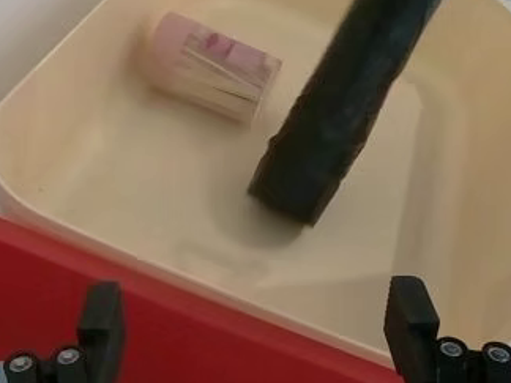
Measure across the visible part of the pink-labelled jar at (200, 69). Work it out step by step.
Physical span ≈ 5.0 cm
Endpoints: (187, 102), (217, 32)
Apparent span = √((217 - 187)² + (102 - 32)²) = 76 px
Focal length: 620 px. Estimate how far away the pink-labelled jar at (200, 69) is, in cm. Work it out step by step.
Distance = focal length · physical span / apparent span = 620 · 5.0 / 76 = 40.8 cm
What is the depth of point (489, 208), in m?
0.352
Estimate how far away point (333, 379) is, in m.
0.237
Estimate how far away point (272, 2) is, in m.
0.534
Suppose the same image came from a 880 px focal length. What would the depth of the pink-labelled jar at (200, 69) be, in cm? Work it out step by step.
Distance = focal length · physical span / apparent span = 880 · 5.0 / 76 = 57.9 cm
